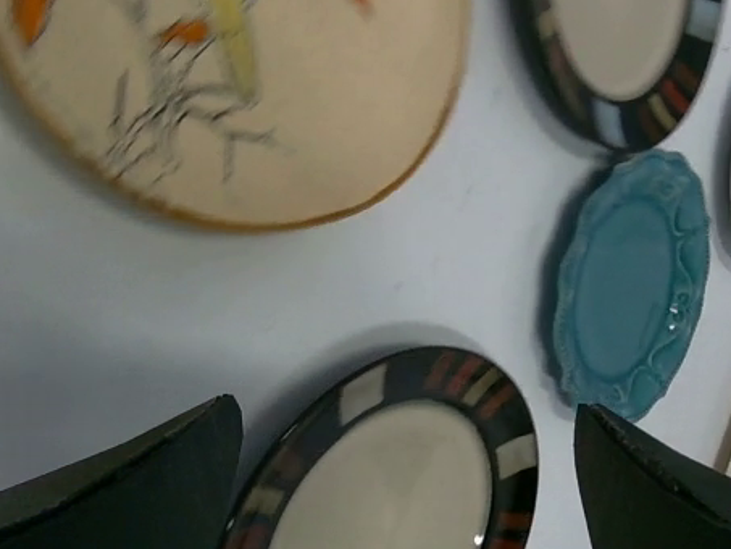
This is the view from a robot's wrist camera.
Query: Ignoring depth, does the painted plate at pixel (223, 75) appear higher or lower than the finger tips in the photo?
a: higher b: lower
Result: a
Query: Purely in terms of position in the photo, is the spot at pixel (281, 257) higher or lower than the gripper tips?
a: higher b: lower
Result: a
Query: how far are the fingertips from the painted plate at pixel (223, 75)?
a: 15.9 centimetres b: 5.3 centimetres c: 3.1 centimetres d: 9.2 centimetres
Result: a
